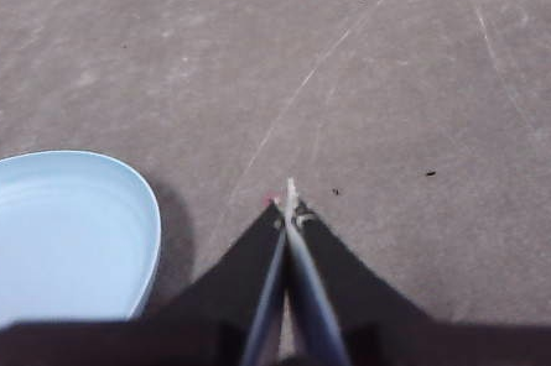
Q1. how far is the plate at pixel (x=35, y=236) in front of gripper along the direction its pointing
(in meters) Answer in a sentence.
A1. The gripper's remaining advance to be level with the plate at pixel (x=35, y=236) is 0.154 m.

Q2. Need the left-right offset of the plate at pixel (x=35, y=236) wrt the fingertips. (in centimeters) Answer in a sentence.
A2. The left/right gap between the gripper fingers and the plate at pixel (x=35, y=236) measures 14.3 cm left.

